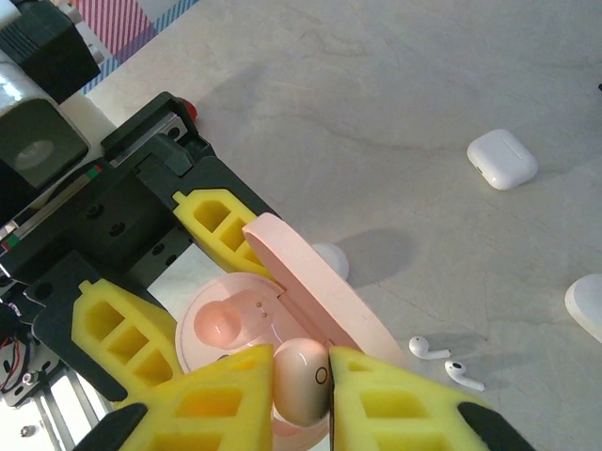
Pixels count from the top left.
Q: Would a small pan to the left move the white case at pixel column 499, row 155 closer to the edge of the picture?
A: yes
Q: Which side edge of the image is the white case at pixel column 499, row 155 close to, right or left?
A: right
